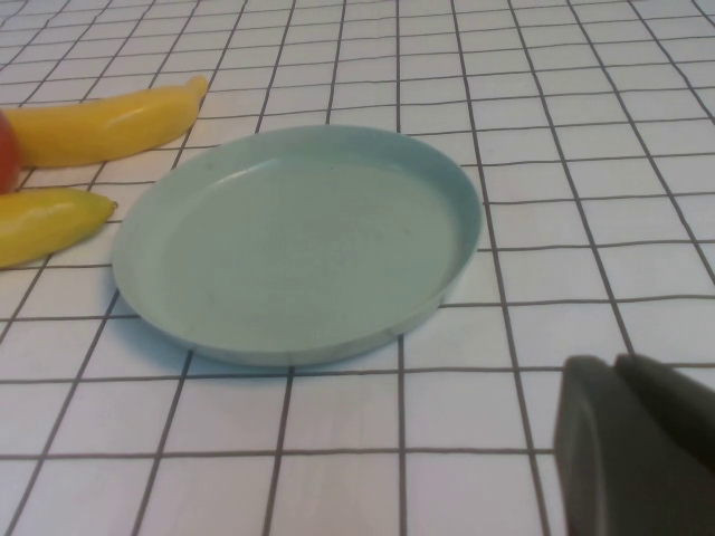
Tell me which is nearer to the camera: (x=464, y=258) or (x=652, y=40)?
(x=464, y=258)

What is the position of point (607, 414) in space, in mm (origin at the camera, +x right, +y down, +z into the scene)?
(32, 17, 86)

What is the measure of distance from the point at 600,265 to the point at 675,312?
43mm

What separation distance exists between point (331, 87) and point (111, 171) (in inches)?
6.94

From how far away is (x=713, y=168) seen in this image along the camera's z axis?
39.4cm

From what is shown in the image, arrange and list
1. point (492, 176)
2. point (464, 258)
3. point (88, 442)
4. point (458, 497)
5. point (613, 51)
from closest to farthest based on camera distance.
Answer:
point (458, 497)
point (88, 442)
point (464, 258)
point (492, 176)
point (613, 51)

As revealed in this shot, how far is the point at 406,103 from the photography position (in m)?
0.491

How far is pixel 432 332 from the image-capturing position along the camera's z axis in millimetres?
314

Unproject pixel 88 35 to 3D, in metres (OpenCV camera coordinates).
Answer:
(-0.255, -0.238, 0.656)

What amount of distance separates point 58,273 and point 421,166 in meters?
0.215

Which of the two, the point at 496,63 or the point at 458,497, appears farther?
the point at 496,63

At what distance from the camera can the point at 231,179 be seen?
0.425m

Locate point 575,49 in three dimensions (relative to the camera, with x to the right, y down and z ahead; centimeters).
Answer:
(17.2, -18.1, 53.1)

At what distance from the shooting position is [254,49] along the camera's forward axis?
1.940ft

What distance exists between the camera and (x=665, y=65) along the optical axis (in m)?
0.496

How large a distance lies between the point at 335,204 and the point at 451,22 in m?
0.287

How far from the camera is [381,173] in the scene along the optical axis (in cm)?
41.7

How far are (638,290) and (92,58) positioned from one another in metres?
0.508

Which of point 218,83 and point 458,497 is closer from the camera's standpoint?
point 458,497

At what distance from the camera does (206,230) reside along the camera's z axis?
15.26 inches

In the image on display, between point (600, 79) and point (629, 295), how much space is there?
230 mm

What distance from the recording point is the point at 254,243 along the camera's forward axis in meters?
0.374

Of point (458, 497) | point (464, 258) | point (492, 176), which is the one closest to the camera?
point (458, 497)
